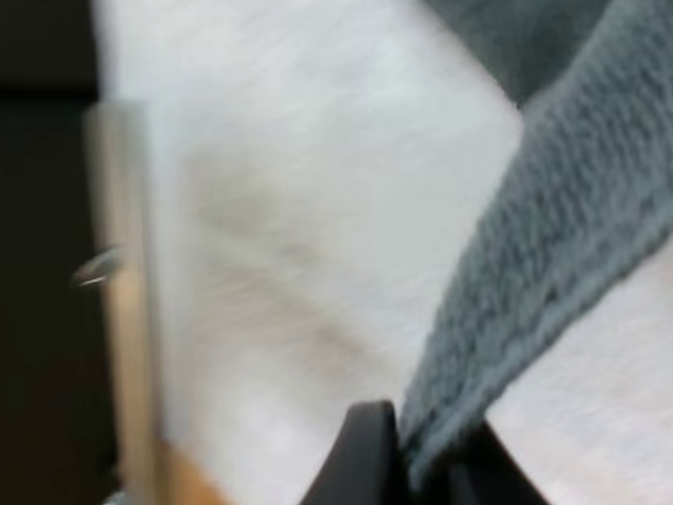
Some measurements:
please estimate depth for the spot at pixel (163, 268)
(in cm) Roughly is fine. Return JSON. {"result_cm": 61}
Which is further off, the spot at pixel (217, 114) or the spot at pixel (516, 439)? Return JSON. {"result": "spot at pixel (217, 114)"}
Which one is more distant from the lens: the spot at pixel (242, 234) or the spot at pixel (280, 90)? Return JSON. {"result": "spot at pixel (242, 234)"}
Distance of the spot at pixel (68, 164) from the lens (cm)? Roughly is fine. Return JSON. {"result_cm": 108}
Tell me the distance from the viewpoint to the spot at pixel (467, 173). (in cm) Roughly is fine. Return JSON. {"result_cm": 29}
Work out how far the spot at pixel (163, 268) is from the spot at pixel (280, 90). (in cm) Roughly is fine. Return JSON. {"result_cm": 24}
